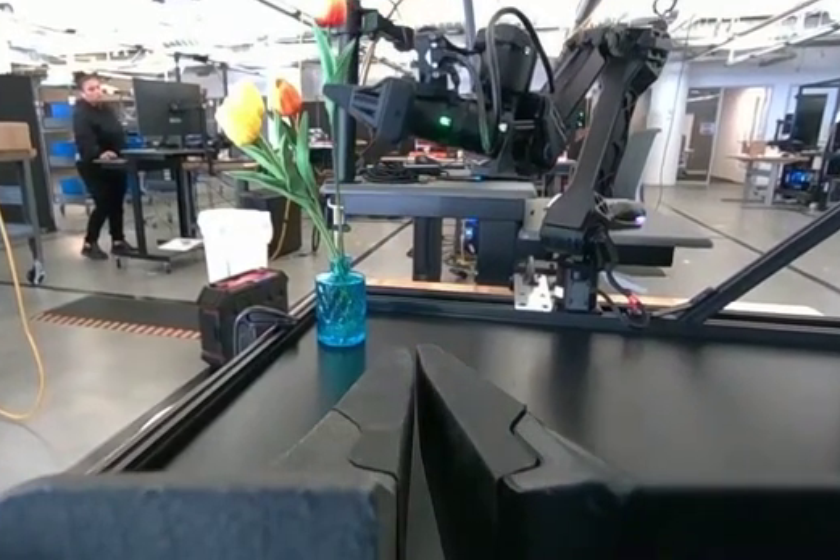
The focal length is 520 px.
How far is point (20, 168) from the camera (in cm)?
363.3
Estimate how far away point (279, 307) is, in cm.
271.4
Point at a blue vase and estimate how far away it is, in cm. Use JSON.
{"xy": [339, 283], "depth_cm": 63.5}
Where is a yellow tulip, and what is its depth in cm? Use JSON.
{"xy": [242, 108], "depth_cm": 50.8}
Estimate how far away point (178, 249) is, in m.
4.223
